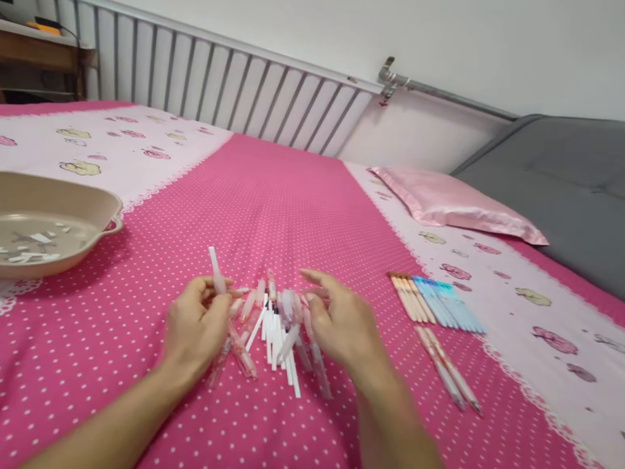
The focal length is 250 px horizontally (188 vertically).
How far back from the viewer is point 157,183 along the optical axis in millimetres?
561

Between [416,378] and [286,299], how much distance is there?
8.11 inches

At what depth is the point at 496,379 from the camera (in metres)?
0.421

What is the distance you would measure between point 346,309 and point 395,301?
0.289 meters

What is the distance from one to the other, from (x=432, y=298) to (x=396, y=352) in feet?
0.677

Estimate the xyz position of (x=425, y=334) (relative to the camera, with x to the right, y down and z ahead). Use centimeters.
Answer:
(16.9, 20.8, 43.8)

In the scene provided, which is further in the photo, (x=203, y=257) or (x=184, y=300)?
(x=203, y=257)

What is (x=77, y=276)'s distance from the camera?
10.53 inches

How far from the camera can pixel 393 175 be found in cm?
145.0

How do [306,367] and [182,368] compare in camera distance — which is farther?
[306,367]

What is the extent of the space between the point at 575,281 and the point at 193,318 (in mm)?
1186

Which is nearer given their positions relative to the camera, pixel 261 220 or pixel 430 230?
pixel 261 220

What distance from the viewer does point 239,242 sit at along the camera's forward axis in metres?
0.476

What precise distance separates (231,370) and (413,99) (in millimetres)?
1845

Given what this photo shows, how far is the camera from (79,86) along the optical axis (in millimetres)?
1215

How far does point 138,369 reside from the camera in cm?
21.2

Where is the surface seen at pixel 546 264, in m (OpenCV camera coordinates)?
(0.764, 0.138, 1.042)

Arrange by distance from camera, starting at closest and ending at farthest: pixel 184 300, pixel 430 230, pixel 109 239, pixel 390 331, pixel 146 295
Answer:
pixel 184 300
pixel 146 295
pixel 109 239
pixel 390 331
pixel 430 230

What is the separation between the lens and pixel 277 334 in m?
0.322

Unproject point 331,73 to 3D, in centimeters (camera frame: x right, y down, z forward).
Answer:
(8.1, -109.5, 139.1)

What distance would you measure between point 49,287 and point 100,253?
83 mm

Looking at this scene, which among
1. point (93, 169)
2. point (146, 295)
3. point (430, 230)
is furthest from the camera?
point (430, 230)

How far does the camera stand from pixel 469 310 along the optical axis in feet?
1.873
